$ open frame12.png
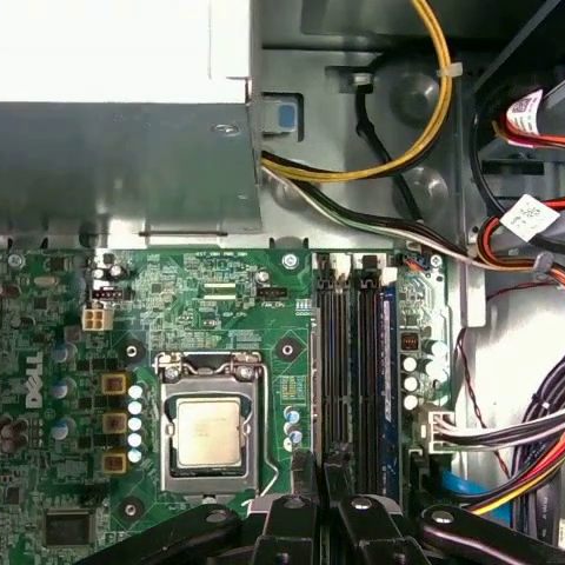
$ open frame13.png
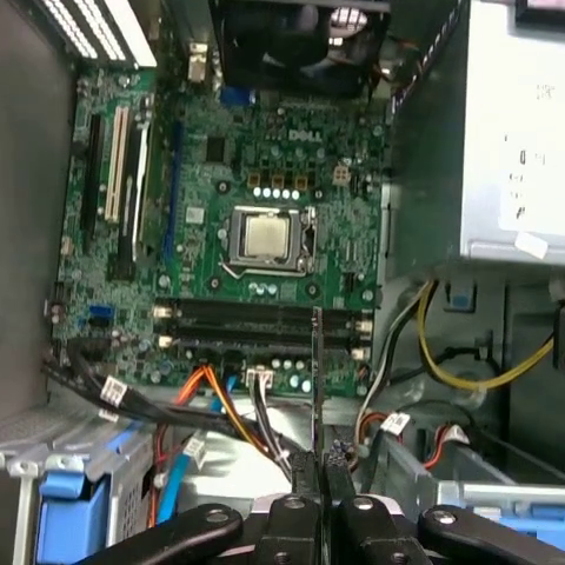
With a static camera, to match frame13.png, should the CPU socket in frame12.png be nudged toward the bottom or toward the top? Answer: toward the top
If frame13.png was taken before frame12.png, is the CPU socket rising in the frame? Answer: no
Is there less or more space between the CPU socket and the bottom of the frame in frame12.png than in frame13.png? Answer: less
